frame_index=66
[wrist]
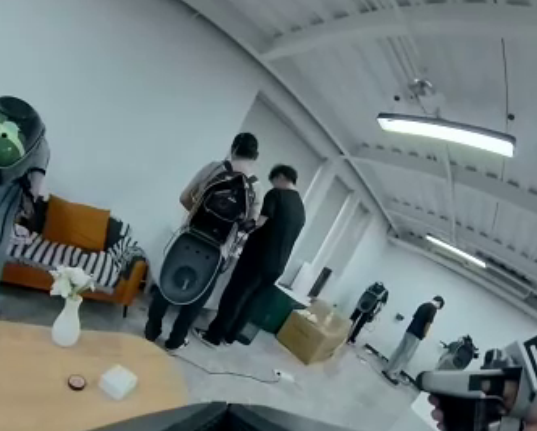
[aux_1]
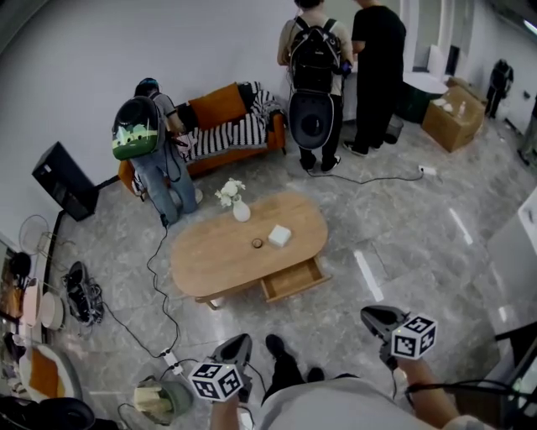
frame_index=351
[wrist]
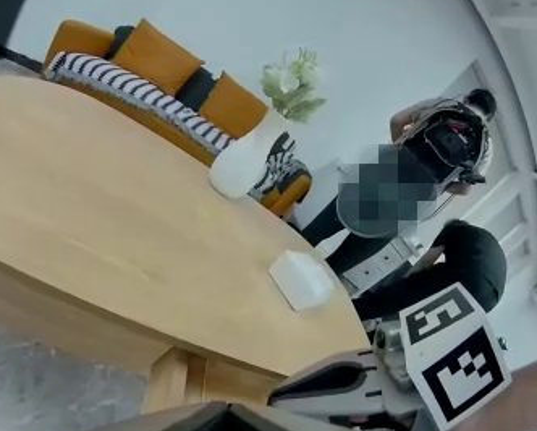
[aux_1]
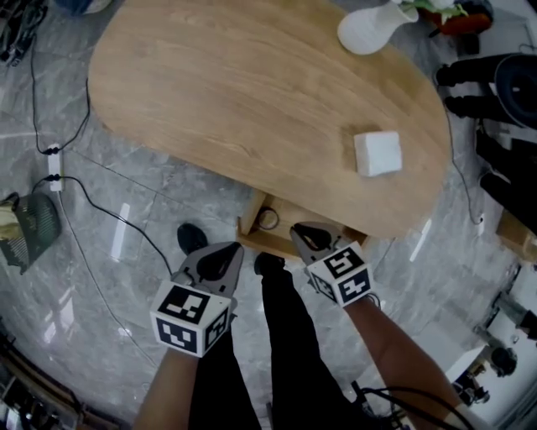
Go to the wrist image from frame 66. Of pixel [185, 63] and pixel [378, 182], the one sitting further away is pixel [378, 182].
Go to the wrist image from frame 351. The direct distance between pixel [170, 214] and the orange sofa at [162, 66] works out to 5 ft.
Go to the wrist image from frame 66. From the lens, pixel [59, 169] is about 5 ft away.
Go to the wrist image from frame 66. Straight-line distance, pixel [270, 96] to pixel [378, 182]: 9 ft.
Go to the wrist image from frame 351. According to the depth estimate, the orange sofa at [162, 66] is 5 ft from the camera.
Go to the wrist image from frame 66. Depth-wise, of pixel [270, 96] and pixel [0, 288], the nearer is pixel [0, 288].
